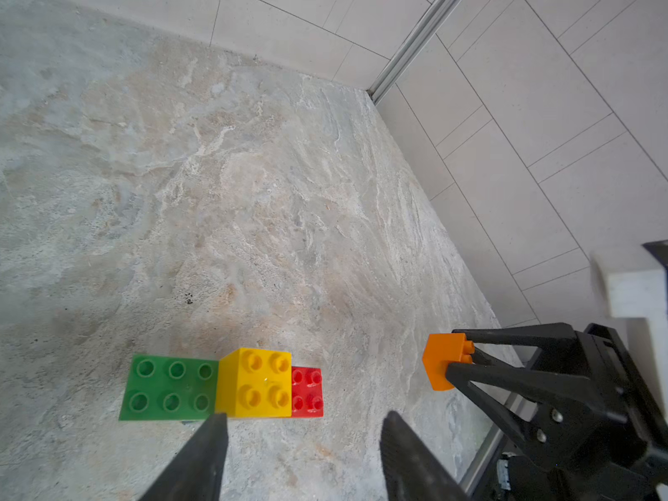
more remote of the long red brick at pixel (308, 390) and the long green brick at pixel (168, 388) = long red brick
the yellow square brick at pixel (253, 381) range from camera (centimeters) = 13.5
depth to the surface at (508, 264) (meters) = 0.655
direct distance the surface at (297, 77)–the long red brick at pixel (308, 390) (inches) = 22.0
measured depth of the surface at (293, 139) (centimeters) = 46.6
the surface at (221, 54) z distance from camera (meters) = 0.448
